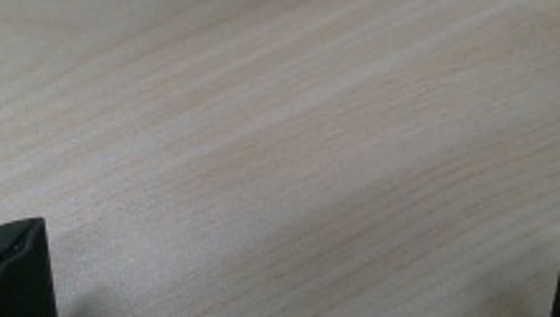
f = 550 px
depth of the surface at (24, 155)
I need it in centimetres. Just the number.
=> 11.7
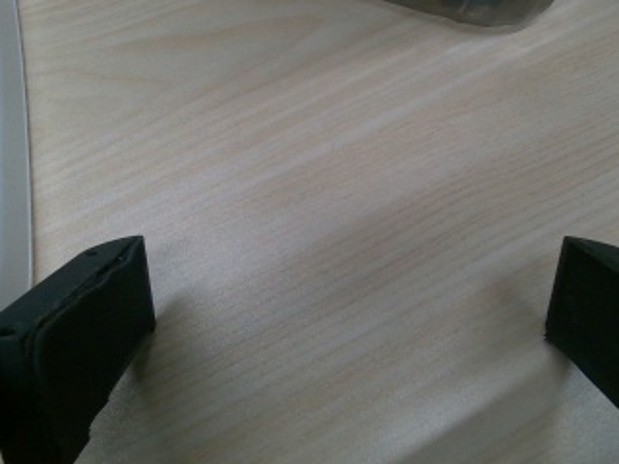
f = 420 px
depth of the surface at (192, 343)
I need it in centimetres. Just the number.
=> 9.8
